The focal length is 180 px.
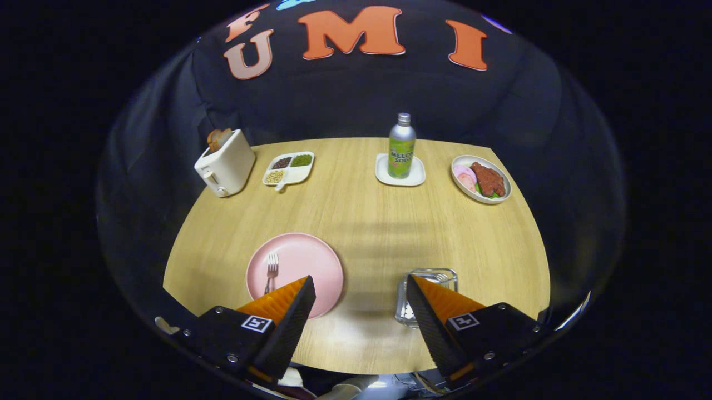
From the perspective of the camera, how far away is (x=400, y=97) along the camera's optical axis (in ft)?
1.703

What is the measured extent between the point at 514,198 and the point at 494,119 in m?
0.395

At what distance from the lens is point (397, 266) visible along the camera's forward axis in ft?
1.058

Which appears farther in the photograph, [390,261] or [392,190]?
[392,190]

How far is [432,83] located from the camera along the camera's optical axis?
0.444 m

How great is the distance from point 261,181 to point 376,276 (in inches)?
18.13

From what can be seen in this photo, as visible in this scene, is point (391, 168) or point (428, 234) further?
point (391, 168)

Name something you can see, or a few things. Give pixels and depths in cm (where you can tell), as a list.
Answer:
- white divided dish [290, 168]: 51.5 cm
- small white tray [382, 173]: 48.9 cm
- cream toaster [225, 164]: 39.4 cm
- pink plate [317, 261]: 33.3 cm
- wooden table [361, 223]: 39.5 cm
- wire cutlery holder [428, 275]

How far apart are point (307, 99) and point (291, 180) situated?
40.3 centimetres

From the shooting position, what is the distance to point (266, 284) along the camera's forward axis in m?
0.298

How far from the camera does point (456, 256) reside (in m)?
0.319

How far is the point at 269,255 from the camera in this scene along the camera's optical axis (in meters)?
0.339

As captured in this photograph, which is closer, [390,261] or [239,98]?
[390,261]

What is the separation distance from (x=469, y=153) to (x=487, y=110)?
9.36 inches

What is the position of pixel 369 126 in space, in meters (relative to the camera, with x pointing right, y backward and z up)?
(0.038, -0.645, 0.364)

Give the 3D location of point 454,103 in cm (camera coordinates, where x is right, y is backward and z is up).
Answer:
(34.4, -49.2, 43.8)

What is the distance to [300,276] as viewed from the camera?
1.031 ft

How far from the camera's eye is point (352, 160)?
547 mm
